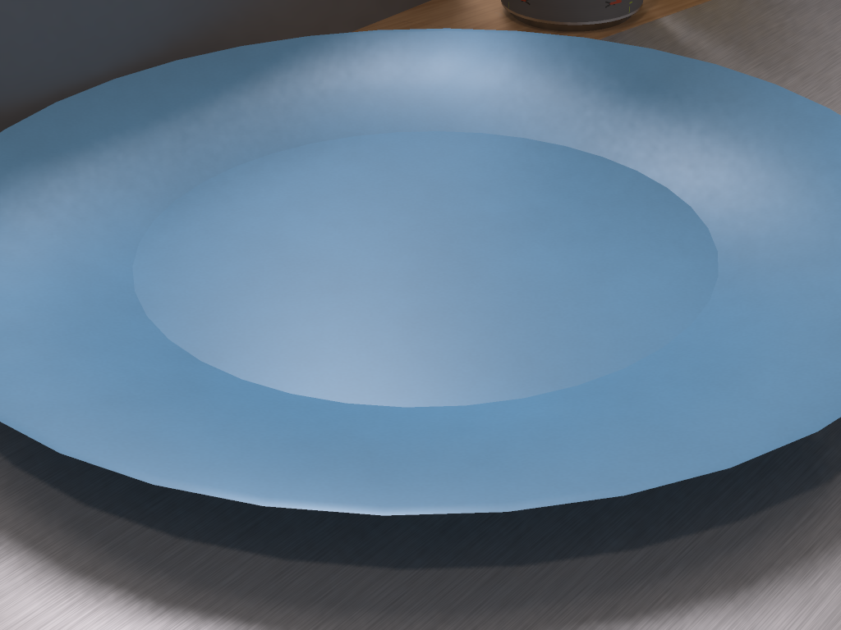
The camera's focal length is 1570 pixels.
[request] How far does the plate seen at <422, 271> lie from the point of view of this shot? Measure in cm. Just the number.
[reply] 40.8
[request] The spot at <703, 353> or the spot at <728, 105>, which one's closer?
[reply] spot at <703, 353>
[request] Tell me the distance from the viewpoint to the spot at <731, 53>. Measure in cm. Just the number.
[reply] 55.1
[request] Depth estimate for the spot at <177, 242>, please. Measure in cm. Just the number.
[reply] 42.4
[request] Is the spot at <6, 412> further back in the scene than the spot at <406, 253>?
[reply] No.
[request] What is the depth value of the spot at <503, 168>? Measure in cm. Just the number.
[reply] 46.2
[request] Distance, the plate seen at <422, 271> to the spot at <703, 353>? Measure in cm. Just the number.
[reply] 8.1
